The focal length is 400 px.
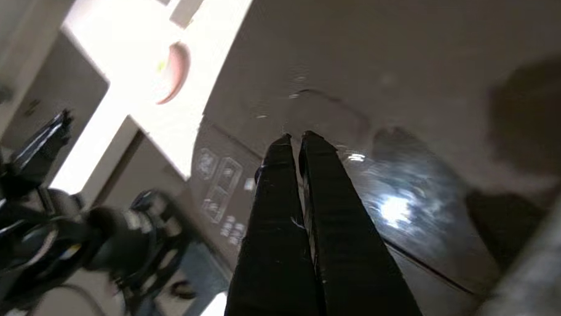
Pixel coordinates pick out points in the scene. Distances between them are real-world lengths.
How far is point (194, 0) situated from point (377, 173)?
1.895 feet

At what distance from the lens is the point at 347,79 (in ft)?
0.78

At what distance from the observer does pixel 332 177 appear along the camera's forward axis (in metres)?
0.11

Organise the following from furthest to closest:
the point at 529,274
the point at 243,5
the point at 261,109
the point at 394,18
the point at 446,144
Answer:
the point at 243,5, the point at 261,109, the point at 394,18, the point at 446,144, the point at 529,274

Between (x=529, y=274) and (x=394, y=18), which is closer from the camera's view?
(x=529, y=274)

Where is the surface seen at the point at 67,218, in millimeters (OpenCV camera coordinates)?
(-223, 64, 410)

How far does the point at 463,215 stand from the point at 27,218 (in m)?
0.38

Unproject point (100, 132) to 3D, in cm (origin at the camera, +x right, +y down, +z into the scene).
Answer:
(-34.9, -4.9, 76.6)

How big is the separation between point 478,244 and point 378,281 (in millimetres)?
131

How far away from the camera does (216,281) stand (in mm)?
451

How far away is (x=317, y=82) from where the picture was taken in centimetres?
25.2

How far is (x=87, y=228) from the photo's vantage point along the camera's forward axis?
1.428 ft

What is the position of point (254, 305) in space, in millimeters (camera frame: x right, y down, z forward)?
(-5, 27, 72)

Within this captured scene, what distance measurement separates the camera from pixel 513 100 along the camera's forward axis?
18.5 cm

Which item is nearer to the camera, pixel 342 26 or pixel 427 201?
pixel 427 201

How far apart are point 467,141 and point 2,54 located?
4.071 feet

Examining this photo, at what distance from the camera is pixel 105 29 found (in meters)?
0.87

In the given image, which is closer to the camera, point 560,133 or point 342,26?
point 560,133

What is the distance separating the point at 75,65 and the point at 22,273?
0.83 m

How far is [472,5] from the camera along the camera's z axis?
0.20m

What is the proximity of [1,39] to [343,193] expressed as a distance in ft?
4.10

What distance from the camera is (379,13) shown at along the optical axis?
0.23 m

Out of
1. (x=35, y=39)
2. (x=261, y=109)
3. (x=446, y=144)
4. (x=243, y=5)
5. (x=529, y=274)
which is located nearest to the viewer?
(x=529, y=274)
